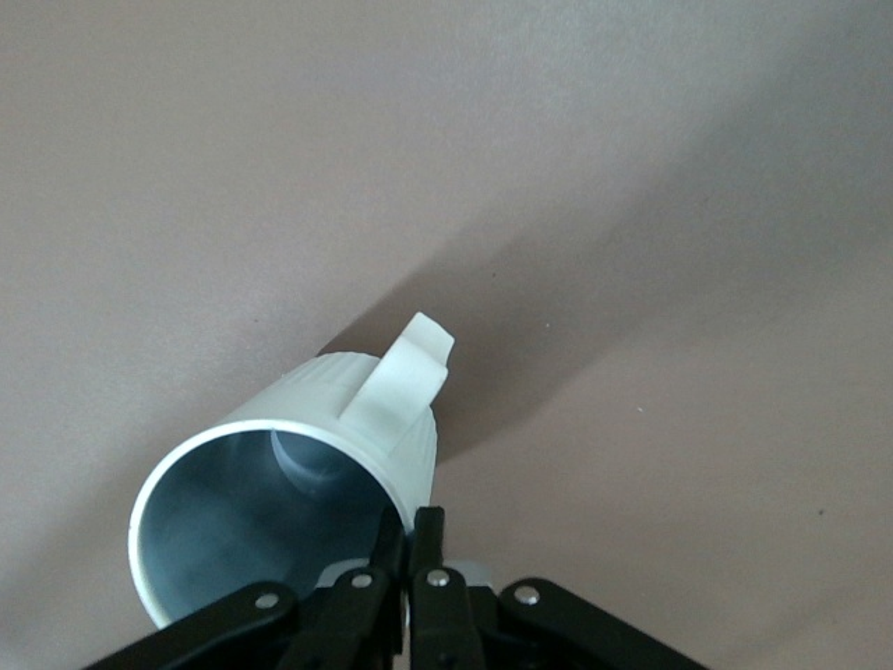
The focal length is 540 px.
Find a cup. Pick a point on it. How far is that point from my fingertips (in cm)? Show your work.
Where the fingertips would meet: pixel (414, 533), depth ≈ 16.4 cm
Cup: pixel (276, 494), depth ≈ 21.7 cm
Forward = object depth - fingertip depth = 21.7 - 16.4 = 5.3 cm
Right of the fingertips ≈ -5.9 cm
Down from the fingertips ≈ 0.4 cm
Distance = sqrt(forward^2 + right^2 + down^2) = sqrt(5.3^2 + (-5.9)^2 + 0.4^2) = 7.9 cm
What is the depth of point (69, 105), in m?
0.230
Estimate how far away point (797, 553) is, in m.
0.265
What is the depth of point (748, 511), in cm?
26.1
